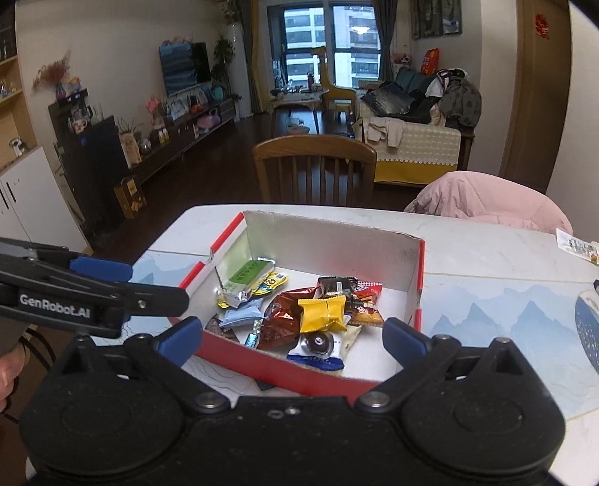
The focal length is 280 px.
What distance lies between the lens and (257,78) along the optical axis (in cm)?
399.3

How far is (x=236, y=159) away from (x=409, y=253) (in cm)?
281.5

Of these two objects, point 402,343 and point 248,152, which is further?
point 248,152

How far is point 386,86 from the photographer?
2.27 m

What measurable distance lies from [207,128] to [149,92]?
1.03 m

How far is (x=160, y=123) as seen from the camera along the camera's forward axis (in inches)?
106.81

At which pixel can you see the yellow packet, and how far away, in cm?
(324, 312), 30.1 cm

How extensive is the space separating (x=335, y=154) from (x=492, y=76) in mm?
1542

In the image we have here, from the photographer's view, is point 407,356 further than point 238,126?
No

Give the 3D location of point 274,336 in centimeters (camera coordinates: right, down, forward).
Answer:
(-2.5, 10.2, 33.8)

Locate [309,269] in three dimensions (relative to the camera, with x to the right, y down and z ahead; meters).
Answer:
(0.024, 0.024, 0.458)

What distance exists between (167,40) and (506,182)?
3.78m

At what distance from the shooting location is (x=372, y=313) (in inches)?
13.35

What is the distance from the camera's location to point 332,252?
42.0cm

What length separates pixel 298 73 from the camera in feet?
13.37

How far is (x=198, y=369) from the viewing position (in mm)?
343

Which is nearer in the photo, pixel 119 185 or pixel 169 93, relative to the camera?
pixel 119 185

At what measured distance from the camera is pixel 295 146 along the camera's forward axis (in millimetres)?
945
